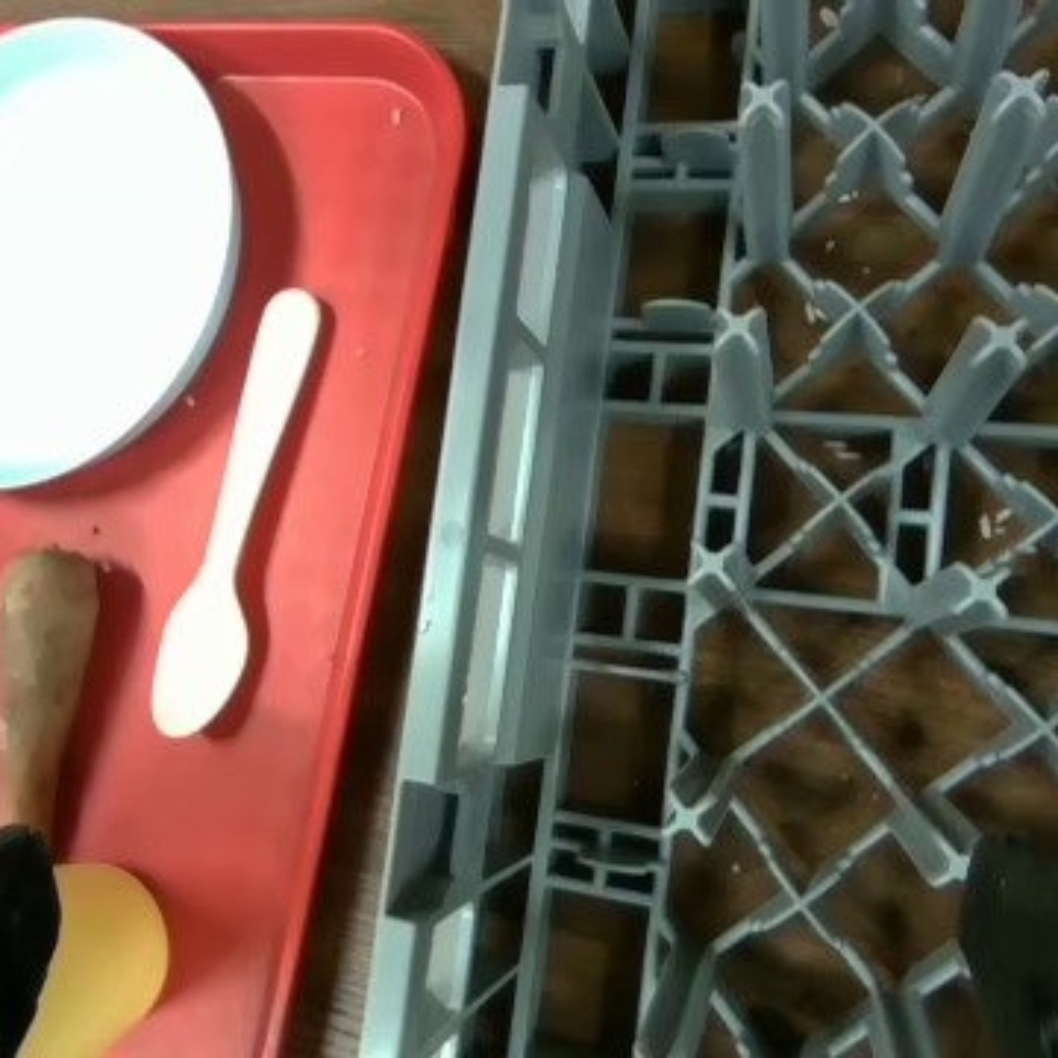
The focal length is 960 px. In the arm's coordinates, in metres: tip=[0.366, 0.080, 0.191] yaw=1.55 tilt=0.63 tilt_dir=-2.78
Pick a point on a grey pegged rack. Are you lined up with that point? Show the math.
Grey pegged rack: at (903, 442)
Where the gripper would land if it went straight down: (679, 746)
Error right in the image ≈ 0.063 m
Error up in the image ≈ 0.085 m
Image right, in the arm's axes = (cos(yaw), sin(yaw)) = (cos(1.55), sin(1.55)) = (0.021, 1.000)
Image up, in the arm's axes = (-sin(yaw), cos(yaw)) = (-1.000, 0.021)
Move = error right * image right + error up * image up = 0.063 * (0.021, 1.000) + 0.085 * (-1.000, 0.021) = (-0.084, 0.065) m
Goal = tip + move = (0.366, 0.080) + (-0.084, 0.065) = (0.282, 0.145) m
Length of the move = sqrt((-0.084)^2 + 0.065^2) = 0.106 m
Lined up (within 0.02 m)? 0.106 >= 0.02, so no
